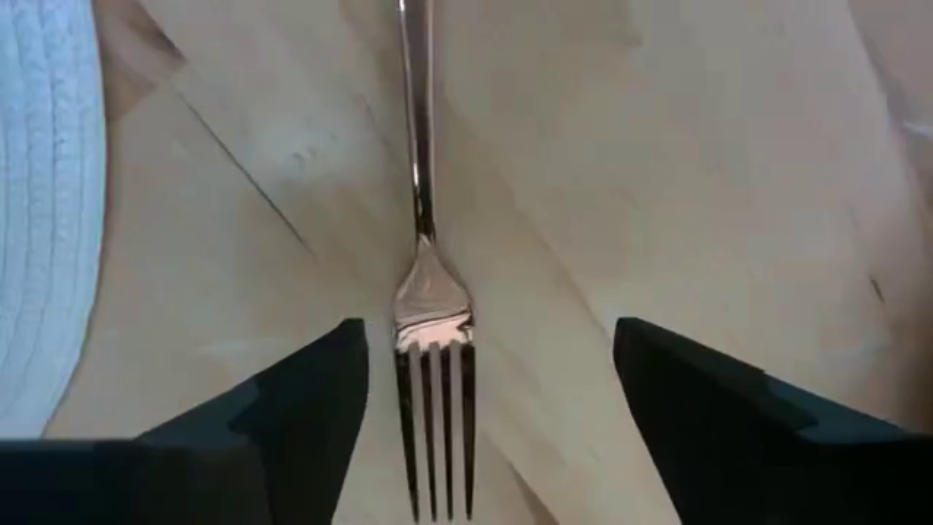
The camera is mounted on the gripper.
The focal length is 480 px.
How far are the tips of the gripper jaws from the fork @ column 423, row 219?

3.9 centimetres.

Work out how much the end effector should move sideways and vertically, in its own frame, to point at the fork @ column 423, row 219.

Left by 2.1 centimetres and up by 2.2 centimetres.

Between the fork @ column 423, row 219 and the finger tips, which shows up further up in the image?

The fork @ column 423, row 219.

